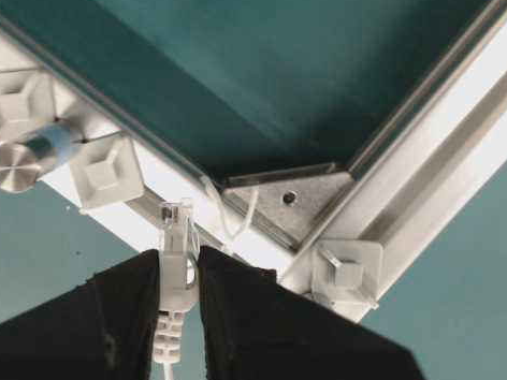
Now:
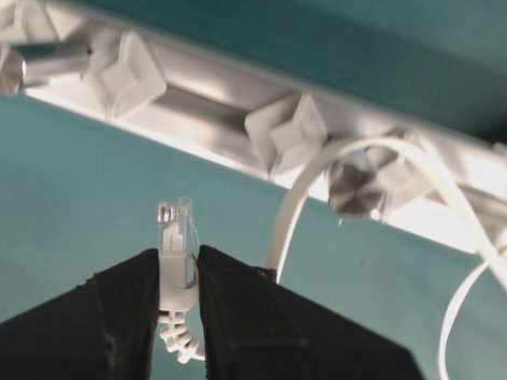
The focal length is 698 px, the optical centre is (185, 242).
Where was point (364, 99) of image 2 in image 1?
[116, 102]
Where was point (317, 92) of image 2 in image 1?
[54, 77]
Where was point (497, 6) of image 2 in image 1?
[249, 58]
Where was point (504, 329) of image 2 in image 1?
[187, 348]
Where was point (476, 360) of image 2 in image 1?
[157, 370]
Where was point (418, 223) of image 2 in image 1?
[117, 227]
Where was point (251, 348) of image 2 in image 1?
on the gripper
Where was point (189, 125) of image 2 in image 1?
out of view
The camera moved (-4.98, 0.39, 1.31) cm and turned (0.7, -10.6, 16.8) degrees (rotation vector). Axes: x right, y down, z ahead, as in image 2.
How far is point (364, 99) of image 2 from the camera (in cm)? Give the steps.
Same point in image 1: (116, 102)
Lens distortion: small
Without the rotation = (116, 102) rotated by (-0.7, 10.6, -16.8) degrees = (208, 119)
Disparity in x = 208 - 364 = -156 px
Pixels from centre = 208 - 185 = 23 px
Depth = (focal length × move right - pixels from centre × move ahead) / disparity = (698 × (-4.98) - 23 × 1.31) / (-156) = (-3476.04 - 30.13) / (-156) = -3506.17 / (-156) = 22.5 cm
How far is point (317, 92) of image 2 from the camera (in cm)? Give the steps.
Same point in image 1: (54, 77)
Lens distortion: small
Without the rotation = (54, 77) rotated by (-0.7, 10.6, -16.8) degrees = (143, 115)
Disparity in x = 143 - 317 = -174 px
Pixels from centre = 143 - 185 = -42 px
Depth = (focal length × move right - pixels from centre × move ahead) / disparity = (698 × (-4.98) - (-42) × 1.31) / (-174) = (-3476.04 - (-55.02)) / (-174) = -3421.02 / (-174) = 19.7 cm
